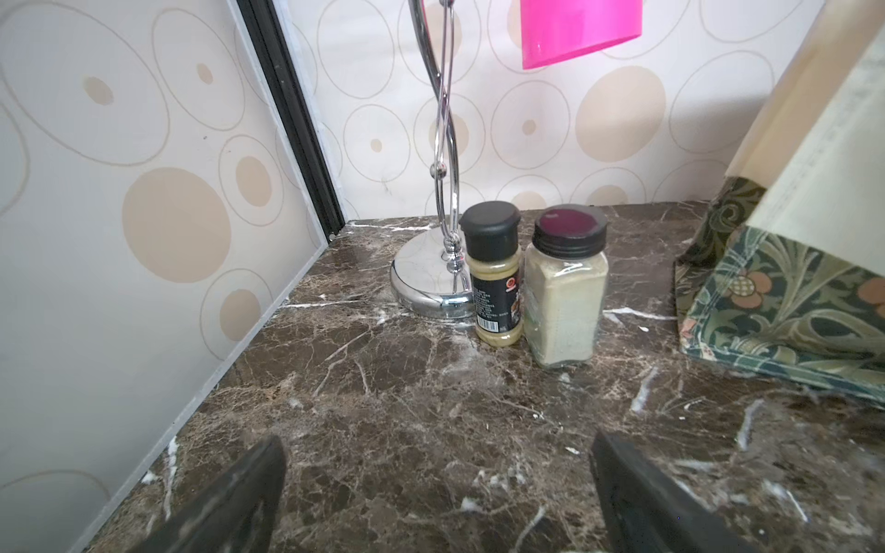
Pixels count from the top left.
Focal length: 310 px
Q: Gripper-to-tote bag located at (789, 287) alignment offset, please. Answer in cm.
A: right: 20.6 centimetres, up: 0.1 centimetres
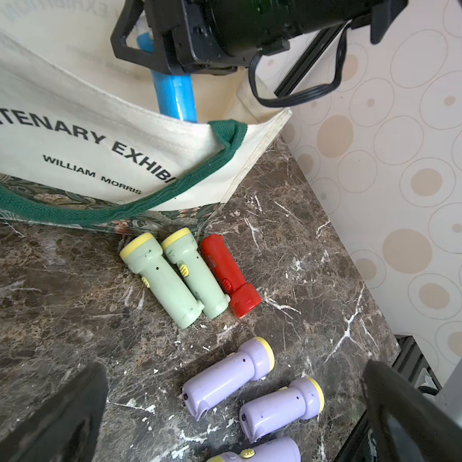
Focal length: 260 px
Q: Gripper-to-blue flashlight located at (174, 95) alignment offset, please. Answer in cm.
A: left: 5.2 centimetres, up: 8.5 centimetres
